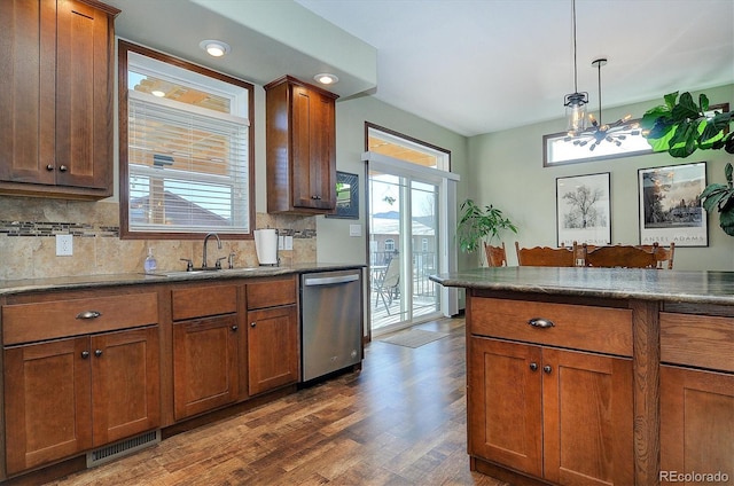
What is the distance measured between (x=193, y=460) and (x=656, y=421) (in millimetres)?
2084

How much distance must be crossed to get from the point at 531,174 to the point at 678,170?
1.71 m

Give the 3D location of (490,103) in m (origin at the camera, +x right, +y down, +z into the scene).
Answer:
(1.54, -1.74, 4.97)

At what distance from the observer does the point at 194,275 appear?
2383 mm

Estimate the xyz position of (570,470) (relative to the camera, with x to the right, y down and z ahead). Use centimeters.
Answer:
(80, 89, 156)

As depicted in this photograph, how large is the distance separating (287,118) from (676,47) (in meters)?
3.55

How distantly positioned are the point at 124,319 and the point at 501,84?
4.18 meters

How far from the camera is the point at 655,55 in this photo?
374cm

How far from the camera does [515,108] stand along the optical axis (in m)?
5.17

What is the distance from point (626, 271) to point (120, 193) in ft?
10.1

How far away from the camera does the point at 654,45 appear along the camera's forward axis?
11.6ft

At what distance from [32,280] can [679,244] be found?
6083 millimetres

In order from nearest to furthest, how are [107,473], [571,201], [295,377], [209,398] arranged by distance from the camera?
[107,473] < [209,398] < [295,377] < [571,201]

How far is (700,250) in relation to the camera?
181 inches

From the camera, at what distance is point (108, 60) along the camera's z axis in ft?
7.52

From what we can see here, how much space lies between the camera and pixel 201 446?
2195 mm

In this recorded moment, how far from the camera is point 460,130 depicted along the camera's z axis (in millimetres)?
6082

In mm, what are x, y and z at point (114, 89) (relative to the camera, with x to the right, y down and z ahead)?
(-1623, -982, 2549)

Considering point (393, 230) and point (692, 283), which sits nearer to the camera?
point (692, 283)

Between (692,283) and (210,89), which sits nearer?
(692,283)

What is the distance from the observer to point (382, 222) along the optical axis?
4891 mm

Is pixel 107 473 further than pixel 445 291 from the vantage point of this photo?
No

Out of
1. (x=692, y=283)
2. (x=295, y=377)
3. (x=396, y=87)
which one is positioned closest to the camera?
(x=692, y=283)
